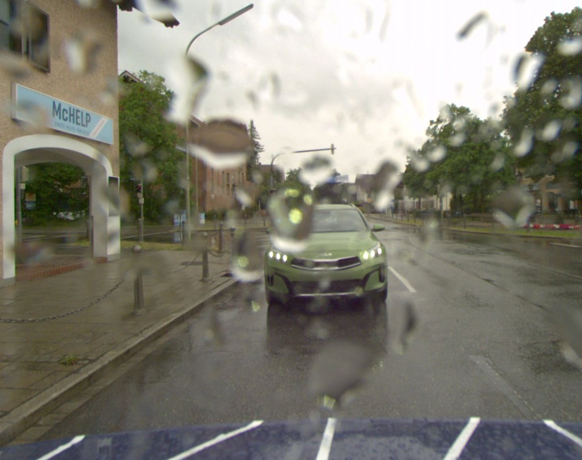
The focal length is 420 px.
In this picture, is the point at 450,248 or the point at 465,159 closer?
the point at 450,248

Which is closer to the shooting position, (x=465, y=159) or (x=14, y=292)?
(x=14, y=292)

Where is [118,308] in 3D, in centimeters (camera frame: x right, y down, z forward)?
(-257, 118, 687)

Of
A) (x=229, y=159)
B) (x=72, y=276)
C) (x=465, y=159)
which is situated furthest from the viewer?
(x=229, y=159)

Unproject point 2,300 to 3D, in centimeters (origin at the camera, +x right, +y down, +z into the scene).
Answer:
(-458, 112, 744)

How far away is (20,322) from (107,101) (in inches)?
242

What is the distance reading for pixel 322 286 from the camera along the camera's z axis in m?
5.57

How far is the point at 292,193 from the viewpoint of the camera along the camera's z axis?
54.8 meters

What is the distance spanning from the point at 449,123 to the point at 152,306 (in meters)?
55.0

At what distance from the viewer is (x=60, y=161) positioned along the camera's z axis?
10824 mm

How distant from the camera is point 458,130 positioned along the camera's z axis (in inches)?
1840

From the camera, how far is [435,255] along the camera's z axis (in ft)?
41.0

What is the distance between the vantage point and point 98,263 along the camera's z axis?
10697 mm

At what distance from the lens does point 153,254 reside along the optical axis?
13974 mm

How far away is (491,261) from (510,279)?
2.76 metres

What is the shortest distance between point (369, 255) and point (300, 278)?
1.02 meters

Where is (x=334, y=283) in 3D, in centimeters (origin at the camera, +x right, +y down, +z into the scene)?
(63, 69, 559)

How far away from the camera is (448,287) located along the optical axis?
25.4 feet

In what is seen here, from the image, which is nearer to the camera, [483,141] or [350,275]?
[350,275]

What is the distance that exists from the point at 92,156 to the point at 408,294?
7.60 meters

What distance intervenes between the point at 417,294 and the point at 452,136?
49.4 m

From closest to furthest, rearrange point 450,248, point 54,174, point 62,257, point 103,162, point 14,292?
point 14,292 < point 103,162 < point 62,257 < point 450,248 < point 54,174

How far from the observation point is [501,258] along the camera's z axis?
11.4 m
